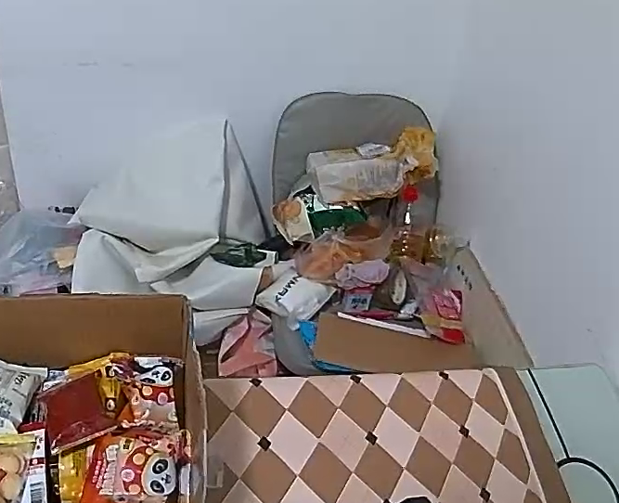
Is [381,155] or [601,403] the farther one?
[381,155]

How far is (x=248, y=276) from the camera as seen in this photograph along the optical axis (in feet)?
3.64

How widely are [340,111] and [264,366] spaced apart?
0.54 meters

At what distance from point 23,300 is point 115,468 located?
193mm

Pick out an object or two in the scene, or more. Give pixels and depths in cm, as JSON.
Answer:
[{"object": "table", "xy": [339, 451], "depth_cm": 55.8}]

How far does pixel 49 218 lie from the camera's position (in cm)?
109.4

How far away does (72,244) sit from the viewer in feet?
3.42

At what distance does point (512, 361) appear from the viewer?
971mm

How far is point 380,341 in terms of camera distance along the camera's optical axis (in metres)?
1.06

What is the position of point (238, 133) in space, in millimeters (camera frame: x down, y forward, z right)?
(-251, 1200, -143)

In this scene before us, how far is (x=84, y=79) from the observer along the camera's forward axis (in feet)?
3.47

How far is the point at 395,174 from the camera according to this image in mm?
1120

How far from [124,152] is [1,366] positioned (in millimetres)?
756

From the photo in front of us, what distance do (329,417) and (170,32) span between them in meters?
0.80

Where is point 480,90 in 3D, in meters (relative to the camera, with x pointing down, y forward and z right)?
(-0.322, 1.089, 0.354)

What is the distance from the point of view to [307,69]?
1.15 meters

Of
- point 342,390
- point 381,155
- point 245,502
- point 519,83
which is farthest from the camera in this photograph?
point 381,155

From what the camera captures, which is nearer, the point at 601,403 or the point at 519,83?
the point at 601,403
